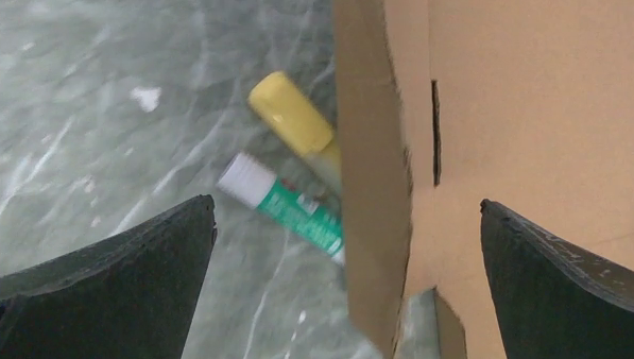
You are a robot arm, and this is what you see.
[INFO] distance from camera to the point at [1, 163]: 21.1 centimeters
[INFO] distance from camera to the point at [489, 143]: 26.7 centimeters
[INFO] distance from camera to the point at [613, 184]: 31.3 centimeters
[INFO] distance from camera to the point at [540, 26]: 26.8 centimeters
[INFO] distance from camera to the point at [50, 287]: 8.3 centimeters
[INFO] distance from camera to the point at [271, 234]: 24.5 centimeters
